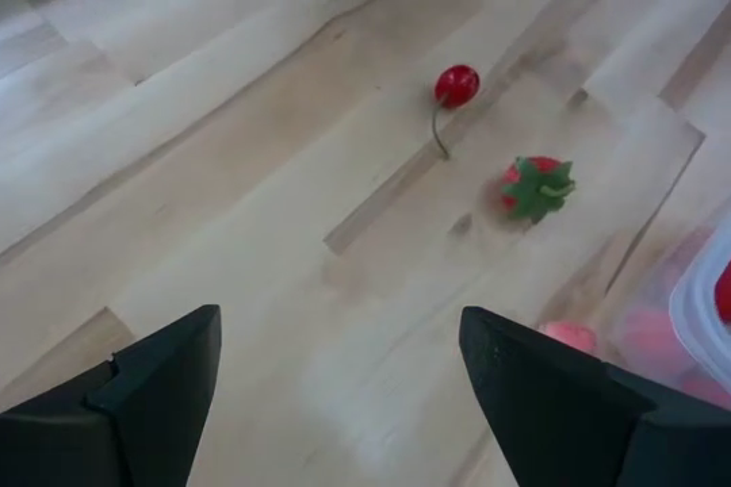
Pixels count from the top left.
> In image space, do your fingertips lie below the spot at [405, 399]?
No.
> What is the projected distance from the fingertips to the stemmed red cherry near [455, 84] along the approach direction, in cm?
18 cm.
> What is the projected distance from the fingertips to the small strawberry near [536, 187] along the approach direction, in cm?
13 cm.
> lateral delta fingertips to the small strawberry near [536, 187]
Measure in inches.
Right: 4 in.
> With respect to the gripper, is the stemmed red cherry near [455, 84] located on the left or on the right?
Right.
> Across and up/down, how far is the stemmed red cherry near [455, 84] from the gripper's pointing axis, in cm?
Right: 8 cm / up: 6 cm.
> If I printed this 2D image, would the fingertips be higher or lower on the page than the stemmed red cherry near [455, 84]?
Lower.
